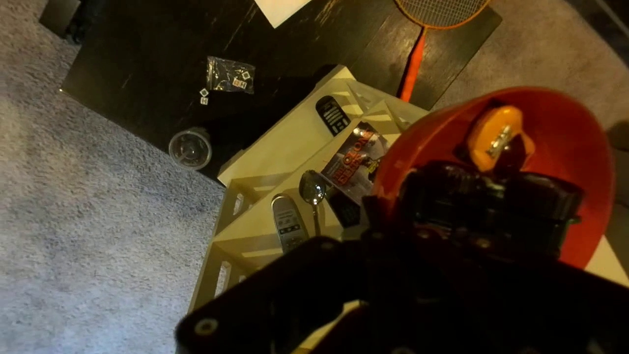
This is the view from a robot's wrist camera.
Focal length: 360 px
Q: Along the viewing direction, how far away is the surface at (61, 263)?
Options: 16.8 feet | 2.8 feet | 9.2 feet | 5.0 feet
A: 5.0 feet
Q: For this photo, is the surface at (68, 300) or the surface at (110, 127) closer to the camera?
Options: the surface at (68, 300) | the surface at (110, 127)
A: the surface at (110, 127)
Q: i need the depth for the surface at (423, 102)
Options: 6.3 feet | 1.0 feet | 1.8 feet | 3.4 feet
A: 3.4 feet
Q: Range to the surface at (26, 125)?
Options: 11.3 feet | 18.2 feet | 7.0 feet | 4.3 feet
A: 4.3 feet
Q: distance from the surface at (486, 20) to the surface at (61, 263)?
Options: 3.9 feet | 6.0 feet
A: 6.0 feet
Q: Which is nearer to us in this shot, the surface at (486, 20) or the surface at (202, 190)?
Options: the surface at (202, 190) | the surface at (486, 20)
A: the surface at (486, 20)
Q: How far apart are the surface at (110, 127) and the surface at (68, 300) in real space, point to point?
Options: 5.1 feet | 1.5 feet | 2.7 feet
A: 2.7 feet
